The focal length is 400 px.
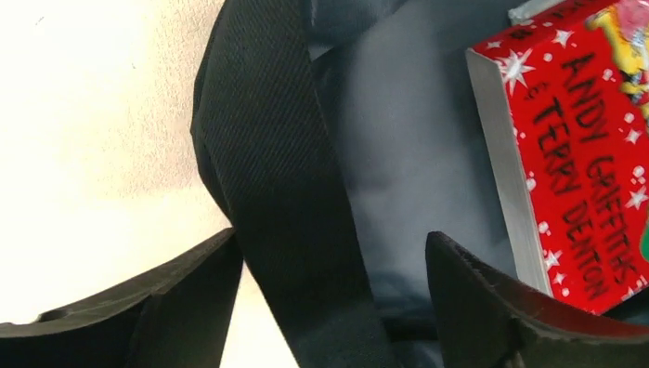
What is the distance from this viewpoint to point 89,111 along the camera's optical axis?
0.155 meters

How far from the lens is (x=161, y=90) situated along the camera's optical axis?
0.512 ft

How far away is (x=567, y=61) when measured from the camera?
0.133 m

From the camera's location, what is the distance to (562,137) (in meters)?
0.142

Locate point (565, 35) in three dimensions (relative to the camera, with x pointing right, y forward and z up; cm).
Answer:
(8.3, 13.0, 5.1)

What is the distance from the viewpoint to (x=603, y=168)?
5.83 inches

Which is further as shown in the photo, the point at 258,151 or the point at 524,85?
the point at 524,85

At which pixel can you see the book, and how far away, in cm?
(624,132), 14.5 cm

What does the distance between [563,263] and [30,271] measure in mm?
225

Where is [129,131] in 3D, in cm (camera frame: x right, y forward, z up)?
(-7.6, 16.1, 2.1)

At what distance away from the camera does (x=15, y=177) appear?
0.161m

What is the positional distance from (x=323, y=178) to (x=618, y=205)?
0.418 feet

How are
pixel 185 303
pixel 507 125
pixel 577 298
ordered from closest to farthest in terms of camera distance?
pixel 185 303, pixel 507 125, pixel 577 298

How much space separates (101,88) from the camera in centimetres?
15.2

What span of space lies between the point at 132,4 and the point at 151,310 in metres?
0.110

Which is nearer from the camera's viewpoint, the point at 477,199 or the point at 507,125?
the point at 507,125

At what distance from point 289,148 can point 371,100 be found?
0.063 metres

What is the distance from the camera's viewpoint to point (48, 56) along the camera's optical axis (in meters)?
0.144
